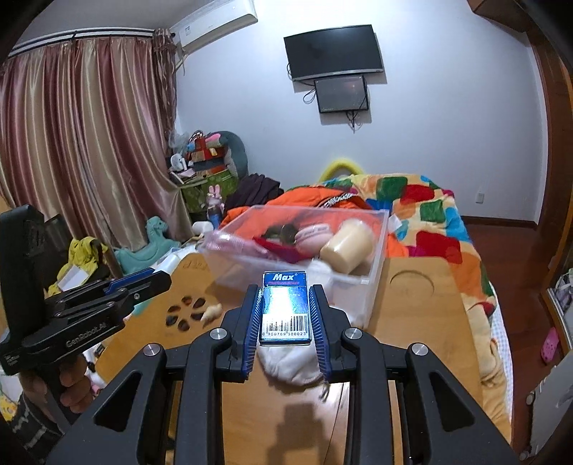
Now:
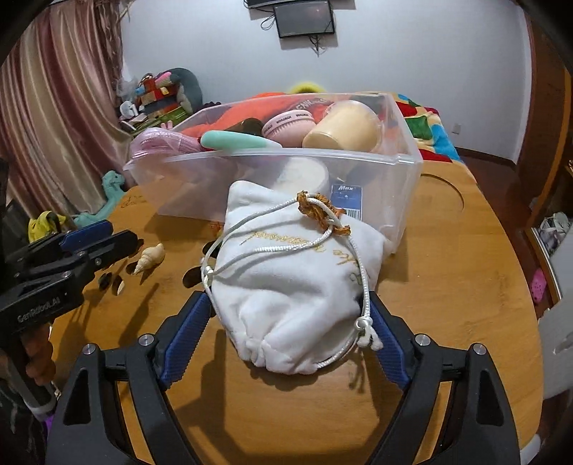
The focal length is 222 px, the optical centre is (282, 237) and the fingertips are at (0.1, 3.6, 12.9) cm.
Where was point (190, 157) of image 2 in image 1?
[248, 258]
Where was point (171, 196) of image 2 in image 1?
[226, 271]
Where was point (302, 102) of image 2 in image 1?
[324, 216]
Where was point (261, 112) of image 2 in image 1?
[296, 220]
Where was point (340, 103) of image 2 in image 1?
[349, 221]
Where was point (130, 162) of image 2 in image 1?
[203, 247]
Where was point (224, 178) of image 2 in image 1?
[264, 269]
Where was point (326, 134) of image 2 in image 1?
[334, 249]
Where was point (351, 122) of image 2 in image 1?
[352, 240]
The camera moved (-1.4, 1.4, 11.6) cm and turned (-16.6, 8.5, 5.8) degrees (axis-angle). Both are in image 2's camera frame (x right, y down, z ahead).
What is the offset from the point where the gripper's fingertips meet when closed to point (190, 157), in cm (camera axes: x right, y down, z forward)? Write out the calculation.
In image 1: (248, 258)
Lens distortion: too large to triangulate
Estimated depth: about 14.3 cm
Right of the camera: about -6.6 cm
Down from the camera: about -5.8 cm
From the fingertips = (right, down, depth) - fingertips = (-6.6, -5.8, 14.3) - (0.1, 3.6, 12.9) = (-6.7, -9.4, 1.4) cm
If I closed now, would that point be between the fingertips? no
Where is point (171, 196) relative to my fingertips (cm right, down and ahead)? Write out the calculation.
In image 1: (226, 271)
Lens distortion: too large to triangulate
Estimated depth: about 19.2 cm
Right of the camera: about -10.7 cm
Down from the camera: about -4.0 cm
From the fingertips = (right, down, depth) - fingertips = (-10.7, -4.0, 19.2) - (0.1, 3.6, 12.9) = (-10.8, -7.6, 6.3) cm
If I closed now, would that point be between the fingertips? no
